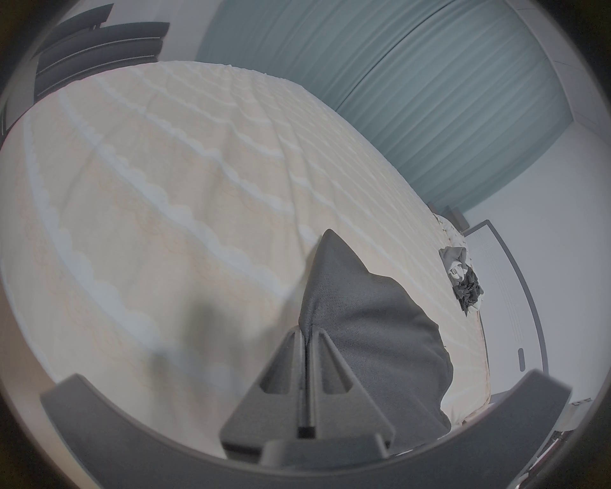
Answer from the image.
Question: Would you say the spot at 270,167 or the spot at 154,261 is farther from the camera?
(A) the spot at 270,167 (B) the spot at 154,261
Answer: A

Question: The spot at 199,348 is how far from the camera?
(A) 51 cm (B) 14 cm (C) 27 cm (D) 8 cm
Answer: D

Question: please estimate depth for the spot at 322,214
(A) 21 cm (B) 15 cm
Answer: A

